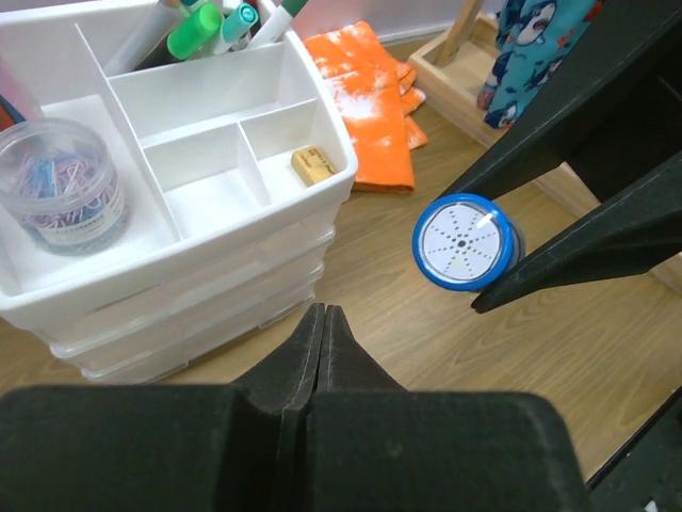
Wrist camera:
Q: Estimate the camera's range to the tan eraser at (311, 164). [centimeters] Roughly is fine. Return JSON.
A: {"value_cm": 31}
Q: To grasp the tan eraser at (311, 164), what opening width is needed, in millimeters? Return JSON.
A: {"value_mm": 25}
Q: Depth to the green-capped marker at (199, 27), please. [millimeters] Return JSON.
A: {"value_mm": 250}
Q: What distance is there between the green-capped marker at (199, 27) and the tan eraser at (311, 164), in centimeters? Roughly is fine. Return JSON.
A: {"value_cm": 11}
